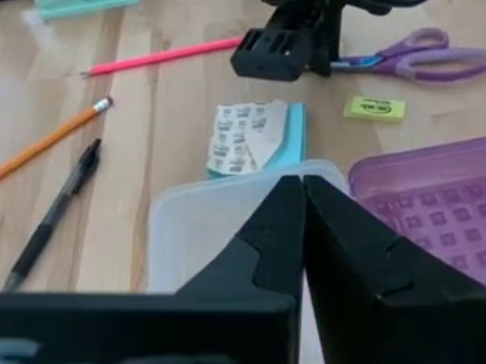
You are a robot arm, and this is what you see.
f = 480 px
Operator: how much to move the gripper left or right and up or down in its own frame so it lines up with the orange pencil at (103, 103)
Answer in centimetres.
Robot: Aligning the claw with the orange pencil at (103, 103) in the gripper's frame takes 15.0 cm to the left and 9.5 cm down.
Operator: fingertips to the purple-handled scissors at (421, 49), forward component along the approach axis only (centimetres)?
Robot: 34.7 cm forward.
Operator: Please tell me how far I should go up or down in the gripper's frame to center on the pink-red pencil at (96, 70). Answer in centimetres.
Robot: The up/down move of the end effector in its own frame that lines it up with the pink-red pencil at (96, 70) is 7.7 cm down.
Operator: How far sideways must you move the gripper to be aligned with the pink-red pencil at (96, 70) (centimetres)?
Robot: Something like 17.1 cm to the left.
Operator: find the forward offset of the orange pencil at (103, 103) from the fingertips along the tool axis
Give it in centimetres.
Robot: Roughly 32.6 cm ahead of the tips.
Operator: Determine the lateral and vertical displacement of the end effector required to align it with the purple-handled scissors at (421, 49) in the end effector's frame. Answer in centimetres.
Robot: Move 14.6 cm to the right and 4.9 cm down.
